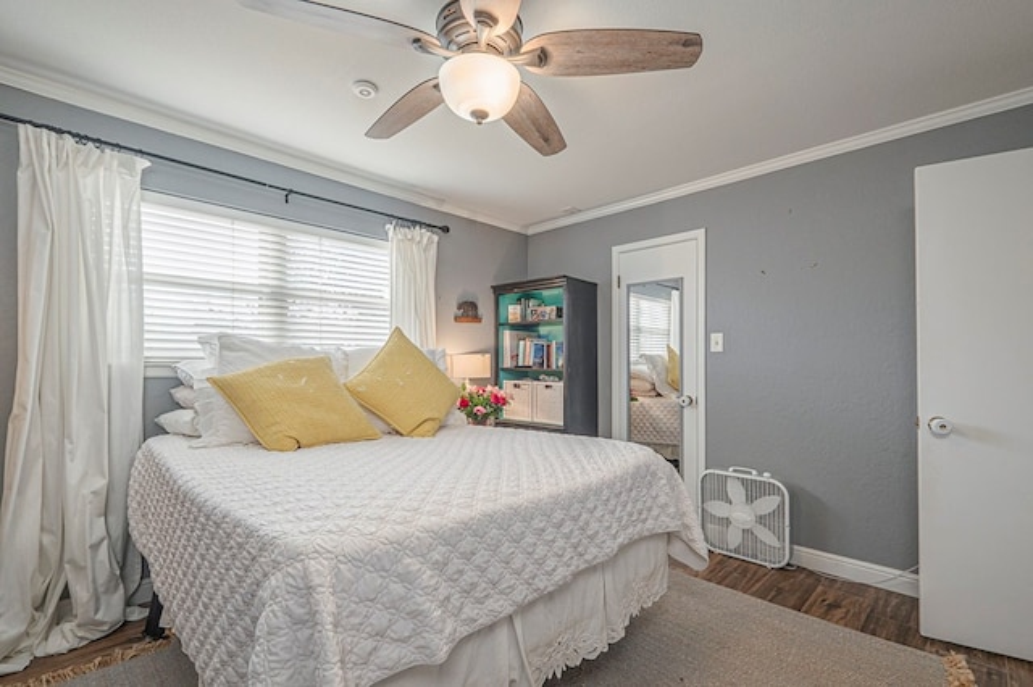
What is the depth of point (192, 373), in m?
2.402
